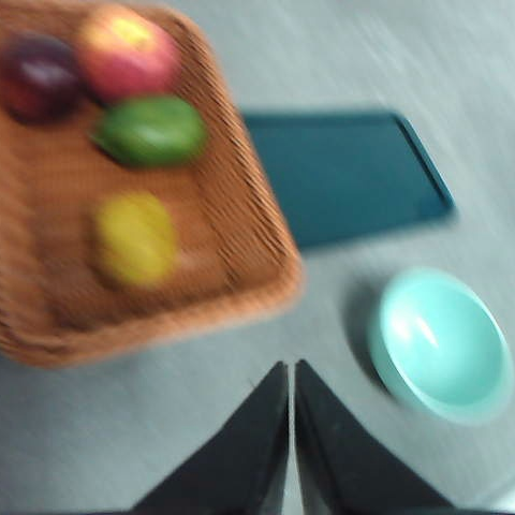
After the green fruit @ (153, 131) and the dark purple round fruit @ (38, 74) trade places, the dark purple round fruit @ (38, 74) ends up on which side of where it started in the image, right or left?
right

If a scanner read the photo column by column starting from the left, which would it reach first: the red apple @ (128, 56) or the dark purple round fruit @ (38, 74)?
the dark purple round fruit

